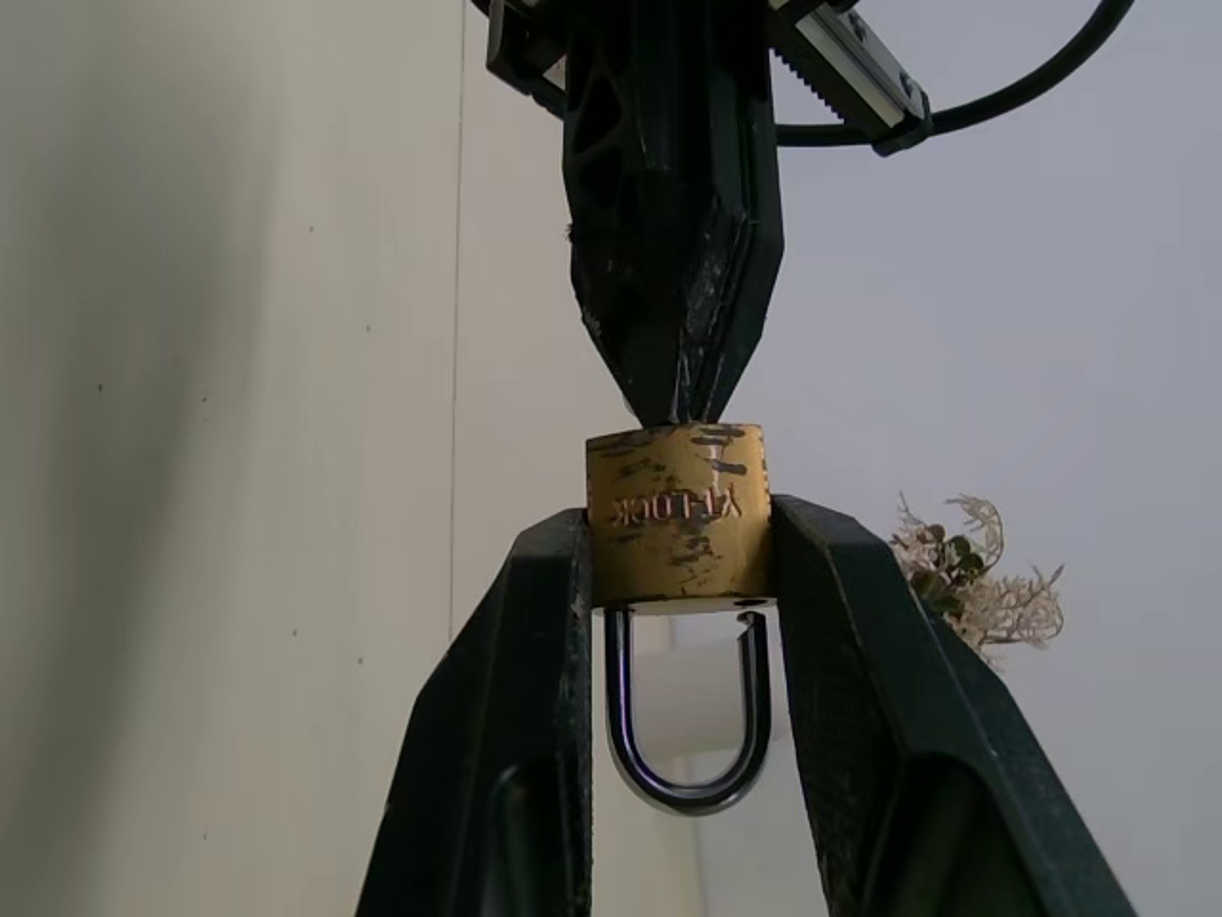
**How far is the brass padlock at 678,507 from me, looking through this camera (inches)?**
about 4 inches

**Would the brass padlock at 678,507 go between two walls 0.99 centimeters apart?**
no

